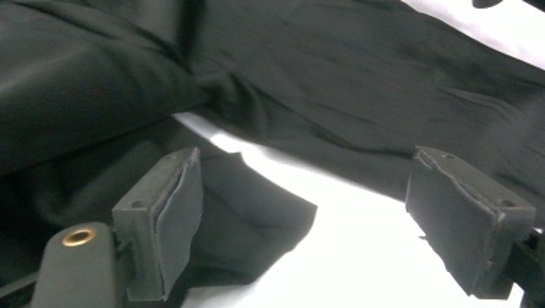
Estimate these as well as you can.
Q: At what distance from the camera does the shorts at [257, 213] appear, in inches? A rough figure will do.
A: 6 in
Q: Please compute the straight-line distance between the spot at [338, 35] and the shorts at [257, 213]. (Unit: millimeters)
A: 163 mm
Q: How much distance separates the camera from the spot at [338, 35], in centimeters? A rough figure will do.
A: 24 cm
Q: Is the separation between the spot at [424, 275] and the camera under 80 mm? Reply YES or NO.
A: NO
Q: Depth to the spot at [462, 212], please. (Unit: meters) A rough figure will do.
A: 0.07 m
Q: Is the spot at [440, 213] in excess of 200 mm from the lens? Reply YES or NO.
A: NO
